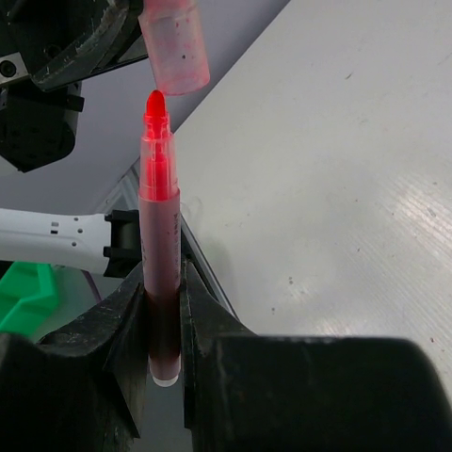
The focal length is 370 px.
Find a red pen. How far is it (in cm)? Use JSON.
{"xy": [159, 190], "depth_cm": 9.2}
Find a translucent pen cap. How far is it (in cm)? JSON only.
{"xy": [169, 23], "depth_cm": 7.3}
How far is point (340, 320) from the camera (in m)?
0.388
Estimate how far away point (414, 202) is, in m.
0.378
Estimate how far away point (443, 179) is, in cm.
36.6
